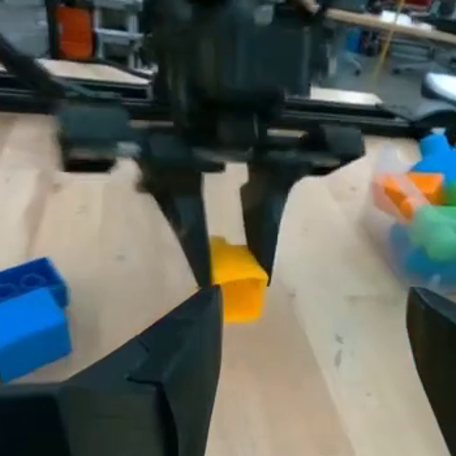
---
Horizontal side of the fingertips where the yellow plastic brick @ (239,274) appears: left
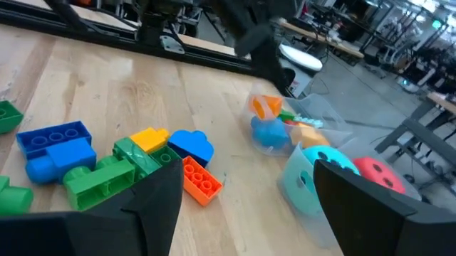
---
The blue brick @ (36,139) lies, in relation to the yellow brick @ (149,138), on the left side of it in the image.
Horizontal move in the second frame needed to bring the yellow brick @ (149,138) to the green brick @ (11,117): left.
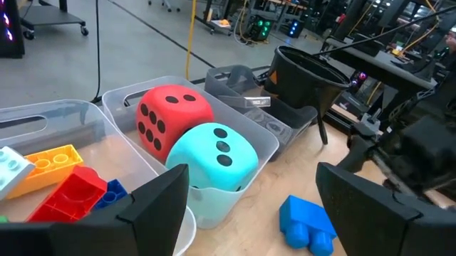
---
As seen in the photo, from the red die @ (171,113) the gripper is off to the right.
